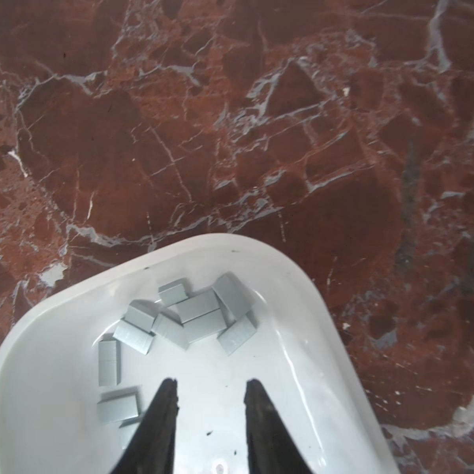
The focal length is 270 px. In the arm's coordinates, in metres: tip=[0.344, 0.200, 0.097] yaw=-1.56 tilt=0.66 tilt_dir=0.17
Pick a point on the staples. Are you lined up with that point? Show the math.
Staples: at (190, 316)
Going straight down, the gripper lands at: (220, 345)
Error right in the image: about -0.020 m
Error up in the image: about 0.017 m
Image right, in the arm's axes = (cos(yaw), sin(yaw)) = (cos(-1.56), sin(-1.56)) = (0.011, -1.000)
Image up, in the arm's axes = (-sin(yaw), cos(yaw)) = (1.000, 0.011)
Move = error right * image right + error up * image up = -0.020 * (0.011, -1.000) + 0.017 * (1.000, 0.011) = (0.017, 0.020) m
New position = tip + move = (0.344, 0.200) + (0.017, 0.020) = (0.361, 0.220) m
Distance to move = sqrt(0.017^2 + 0.020^2) = 0.026 m
Lined up (within 0.02 m)? 0.026 >= 0.02, so no
